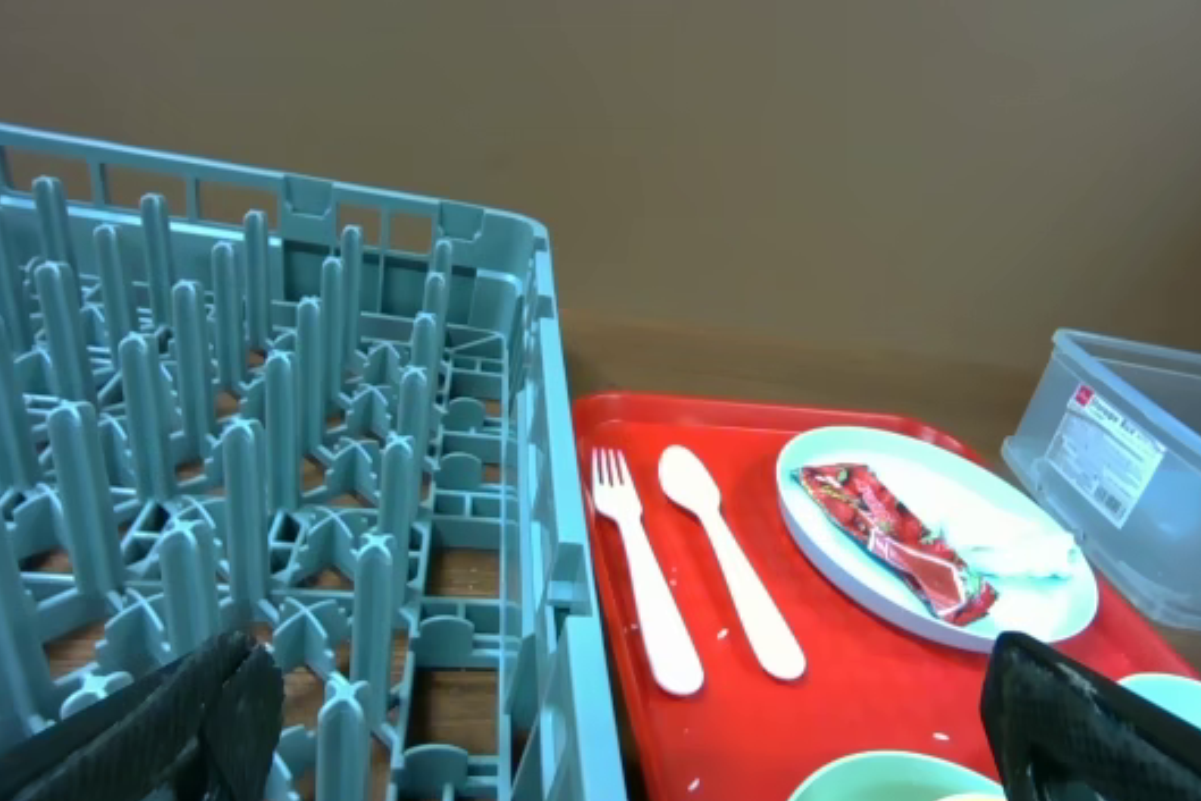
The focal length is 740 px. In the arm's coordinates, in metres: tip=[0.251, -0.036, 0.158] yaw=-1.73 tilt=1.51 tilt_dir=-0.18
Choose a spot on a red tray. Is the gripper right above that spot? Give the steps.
Red tray: pixel (698, 727)
Spot straight below the gripper: below the picture
Error right in the picture ≈ 0.064 m
Error up in the picture ≈ 0.123 m
Picture right, in the arm's axes = (cos(yaw), sin(yaw)) = (cos(-1.73), sin(-1.73)) = (-0.159, -0.987)
Picture up, in the arm's axes = (-sin(yaw), cos(yaw)) = (0.987, -0.159)
Move = error right × picture right + error up × picture up = 0.064 × (-0.159, -0.987) + 0.123 × (0.987, -0.159) = (0.111, -0.083) m
Goal = tip + move = (0.251, -0.036) + (0.111, -0.083) = (0.362, -0.119) m
Distance to move = √(0.111² + (-0.083)²) = 0.139 m
Lined up (within 0.02 m)? 0.139 ≥ 0.02, so no
